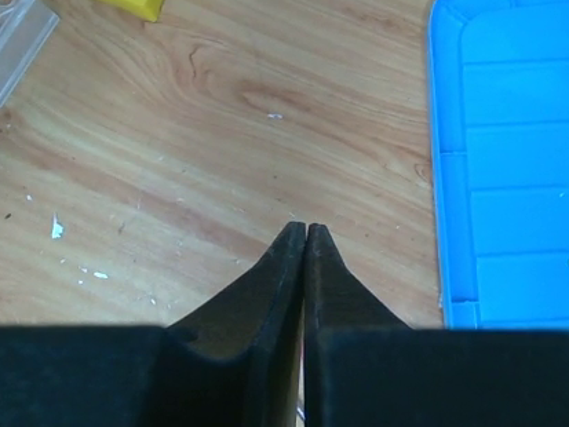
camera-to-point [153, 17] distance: 0.359 m
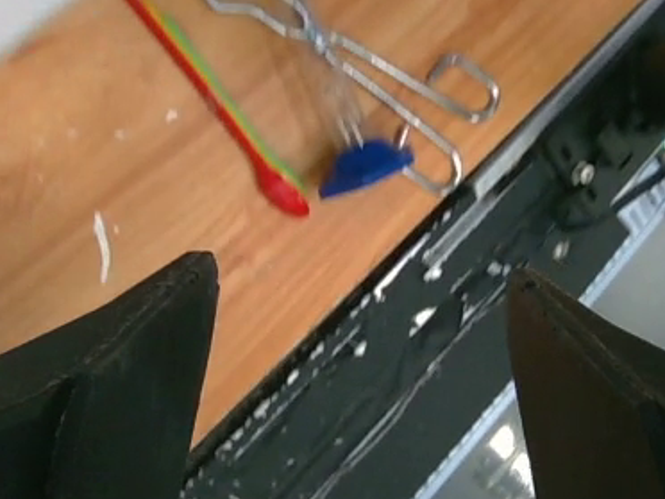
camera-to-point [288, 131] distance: 0.366 m
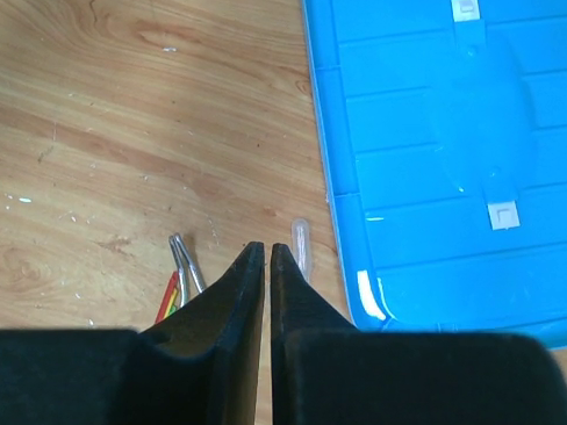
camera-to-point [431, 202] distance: 0.320 m
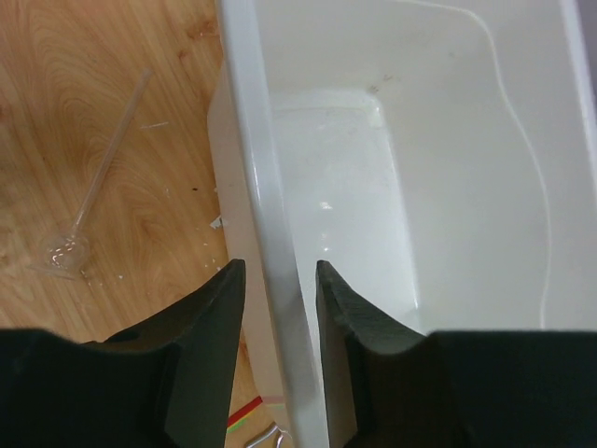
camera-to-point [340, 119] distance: 0.371 m
